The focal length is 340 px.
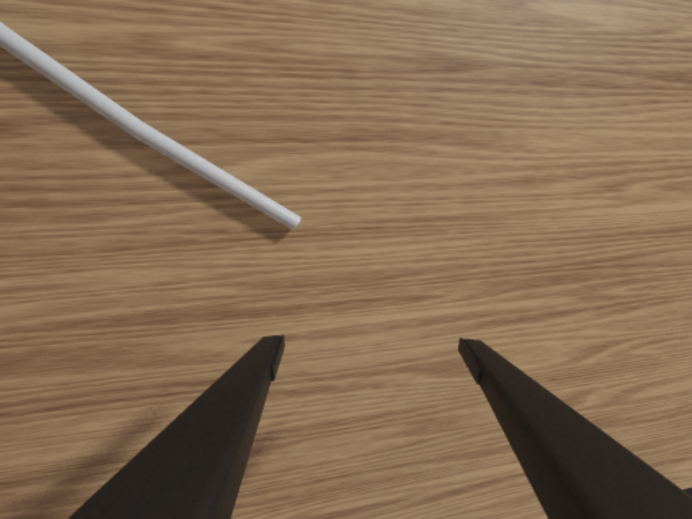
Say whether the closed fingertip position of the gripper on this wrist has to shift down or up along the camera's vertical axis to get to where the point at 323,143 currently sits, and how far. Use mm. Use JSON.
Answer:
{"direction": "up", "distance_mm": 75}

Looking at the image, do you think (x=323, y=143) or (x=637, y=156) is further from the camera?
(x=637, y=156)

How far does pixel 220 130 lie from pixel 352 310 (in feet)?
0.30

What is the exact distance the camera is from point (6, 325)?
0.428ft

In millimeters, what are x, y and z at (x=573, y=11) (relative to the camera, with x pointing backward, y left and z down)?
(-147, -98, -107)

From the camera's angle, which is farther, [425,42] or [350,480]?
[350,480]

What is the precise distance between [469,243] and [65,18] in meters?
0.17

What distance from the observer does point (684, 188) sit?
0.596ft

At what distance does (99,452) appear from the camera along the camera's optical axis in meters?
0.15

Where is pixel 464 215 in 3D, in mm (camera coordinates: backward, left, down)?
(-159, -55, -20)

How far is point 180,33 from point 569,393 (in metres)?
0.26

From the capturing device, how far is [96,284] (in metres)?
0.13

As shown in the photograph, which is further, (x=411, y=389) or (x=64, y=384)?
(x=411, y=389)

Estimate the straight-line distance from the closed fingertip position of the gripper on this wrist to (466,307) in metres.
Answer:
0.07

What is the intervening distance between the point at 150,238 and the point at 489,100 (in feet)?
0.50

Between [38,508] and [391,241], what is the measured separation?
0.640 ft

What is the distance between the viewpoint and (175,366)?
0.15m

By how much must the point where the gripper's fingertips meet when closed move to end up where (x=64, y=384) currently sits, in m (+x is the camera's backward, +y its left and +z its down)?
(-0.023, 0.124, 0.023)

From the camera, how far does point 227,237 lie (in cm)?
13.9

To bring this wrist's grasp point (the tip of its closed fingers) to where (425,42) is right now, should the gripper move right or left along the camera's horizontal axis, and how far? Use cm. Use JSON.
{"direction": "right", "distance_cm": 2.3}

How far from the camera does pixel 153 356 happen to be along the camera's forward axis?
0.474ft

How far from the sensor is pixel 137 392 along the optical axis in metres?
0.15

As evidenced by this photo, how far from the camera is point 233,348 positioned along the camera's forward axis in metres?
0.15

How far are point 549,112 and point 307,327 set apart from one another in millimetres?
148

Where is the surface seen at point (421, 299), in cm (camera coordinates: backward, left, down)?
(-16.5, -3.6, 1.9)
